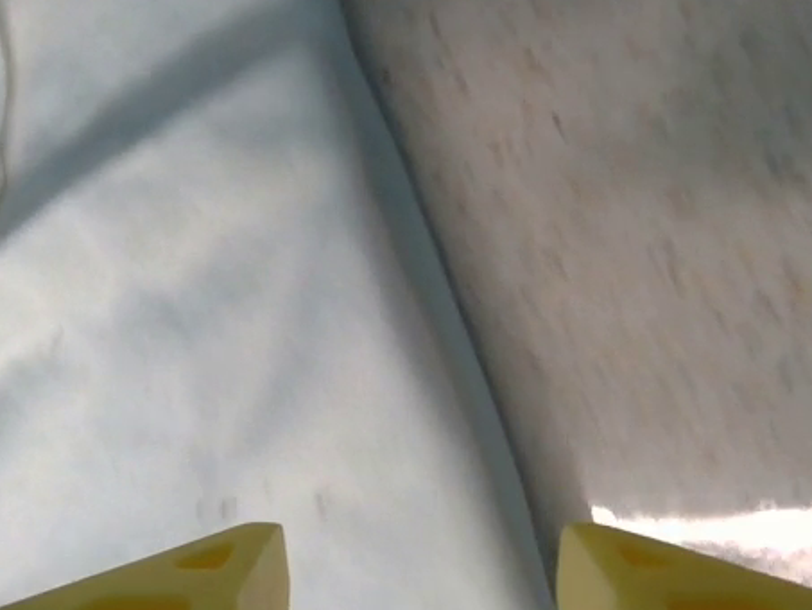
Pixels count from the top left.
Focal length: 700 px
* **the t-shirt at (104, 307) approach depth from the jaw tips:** 10.0 cm.
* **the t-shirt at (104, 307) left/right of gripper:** Left.
